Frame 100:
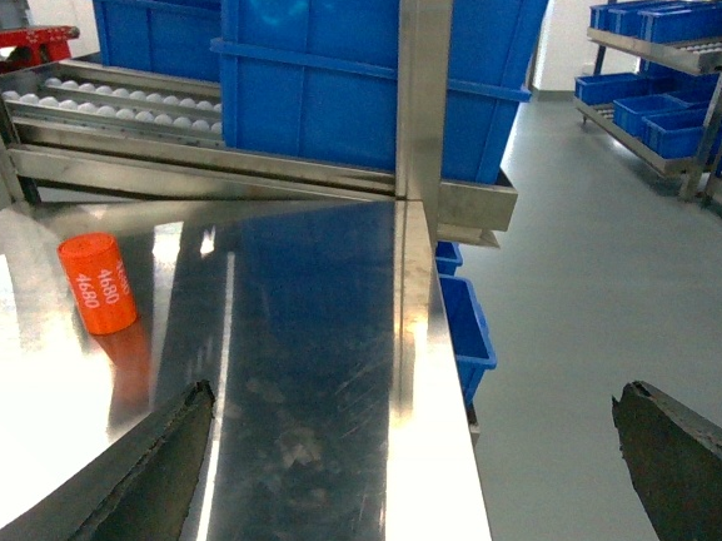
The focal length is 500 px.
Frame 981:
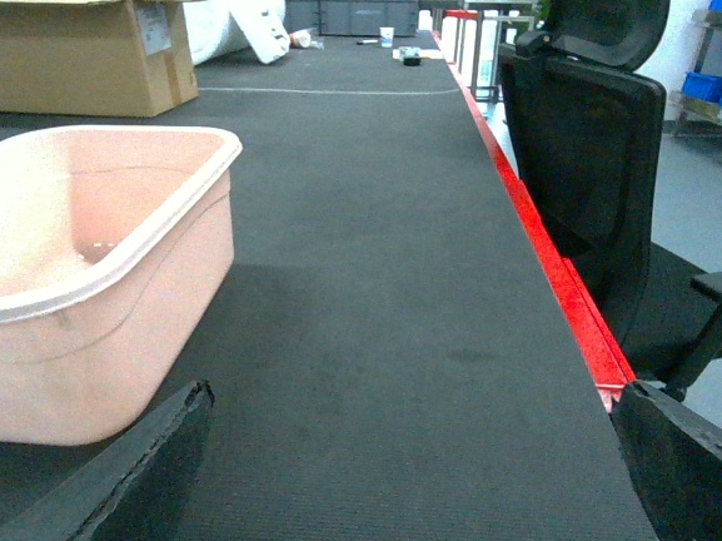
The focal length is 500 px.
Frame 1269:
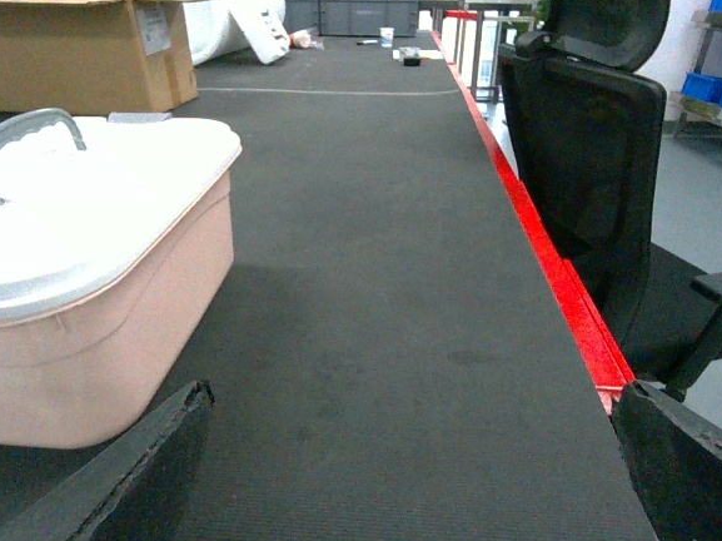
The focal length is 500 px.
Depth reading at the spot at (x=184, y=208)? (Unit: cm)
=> 36.4
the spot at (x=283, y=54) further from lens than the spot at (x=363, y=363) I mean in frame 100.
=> yes
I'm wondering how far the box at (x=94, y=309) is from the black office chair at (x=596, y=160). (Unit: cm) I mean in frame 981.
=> 85.0
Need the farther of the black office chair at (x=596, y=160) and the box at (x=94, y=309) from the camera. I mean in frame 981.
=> black office chair
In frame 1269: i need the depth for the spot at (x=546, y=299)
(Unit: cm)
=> 51.8
